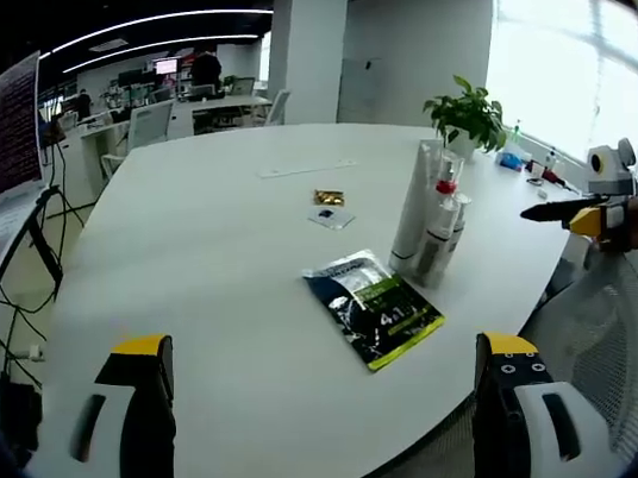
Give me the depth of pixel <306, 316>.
Pixel <306, 316> sits about 27.8 centimeters away.
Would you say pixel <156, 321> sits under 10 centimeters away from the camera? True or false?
False.
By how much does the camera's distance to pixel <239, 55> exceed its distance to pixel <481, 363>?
Approximately 461.9 centimeters.
